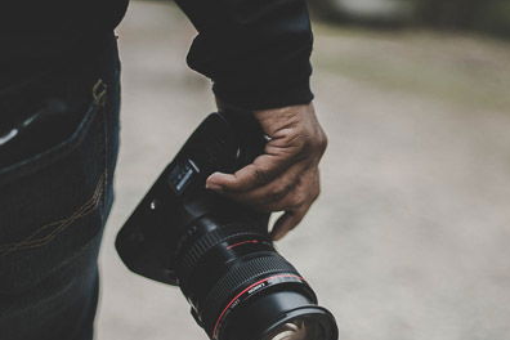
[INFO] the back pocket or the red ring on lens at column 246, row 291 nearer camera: back pocket
